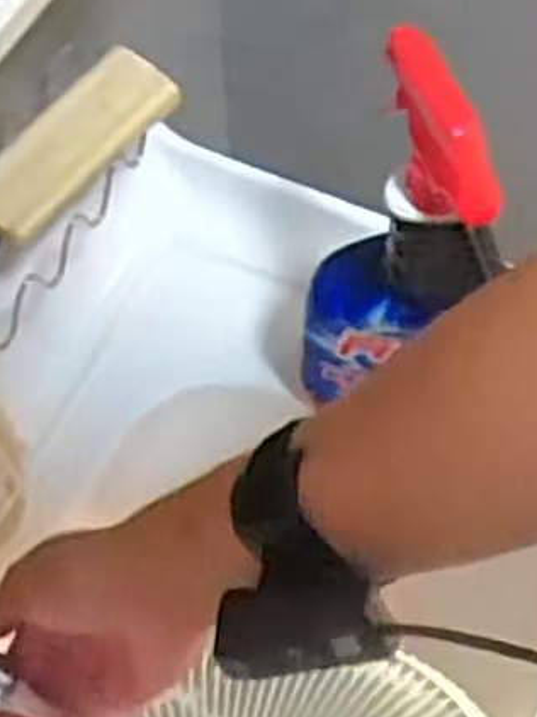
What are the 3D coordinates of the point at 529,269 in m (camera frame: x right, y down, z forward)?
(0.090, -0.031, 0.405)

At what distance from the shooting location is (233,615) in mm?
472

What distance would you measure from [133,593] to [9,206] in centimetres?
26.5

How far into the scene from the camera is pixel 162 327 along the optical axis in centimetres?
87.2

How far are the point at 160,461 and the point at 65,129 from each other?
0.227m

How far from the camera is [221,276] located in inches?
33.54

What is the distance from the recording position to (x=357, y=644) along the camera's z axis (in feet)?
1.471

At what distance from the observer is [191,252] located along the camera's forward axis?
85.1cm

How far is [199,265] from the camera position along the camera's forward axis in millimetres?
853

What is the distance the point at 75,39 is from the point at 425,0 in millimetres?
259

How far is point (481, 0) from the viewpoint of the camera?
0.832 meters

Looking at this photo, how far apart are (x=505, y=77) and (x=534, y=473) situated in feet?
1.711

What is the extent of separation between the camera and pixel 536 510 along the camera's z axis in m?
0.428

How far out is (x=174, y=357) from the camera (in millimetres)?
875

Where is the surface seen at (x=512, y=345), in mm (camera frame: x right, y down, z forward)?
(83, -4, 399)

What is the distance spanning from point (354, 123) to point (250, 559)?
542 millimetres

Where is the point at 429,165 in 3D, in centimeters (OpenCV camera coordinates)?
(7.8, -9.4, 57.4)
